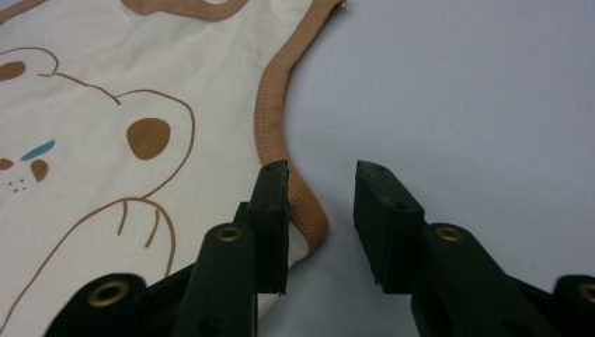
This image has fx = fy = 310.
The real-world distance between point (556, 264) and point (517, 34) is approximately 5 inches.
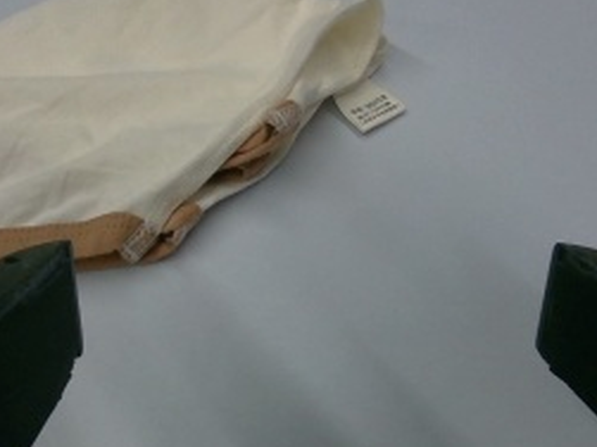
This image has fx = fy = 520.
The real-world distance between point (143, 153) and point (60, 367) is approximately 4 inches.
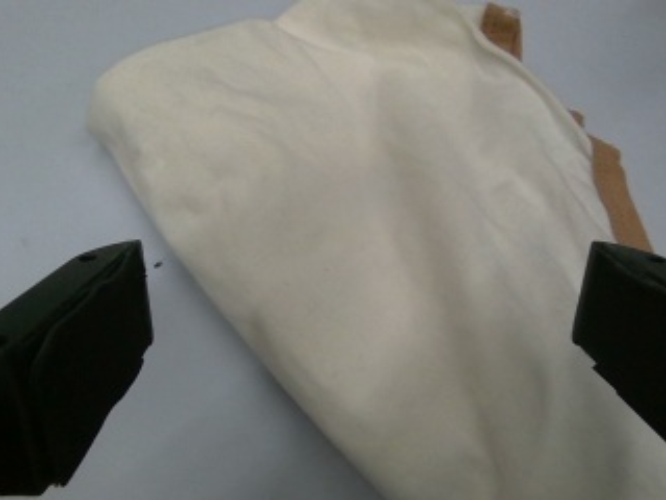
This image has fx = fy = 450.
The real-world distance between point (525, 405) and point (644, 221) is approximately 3 inches.
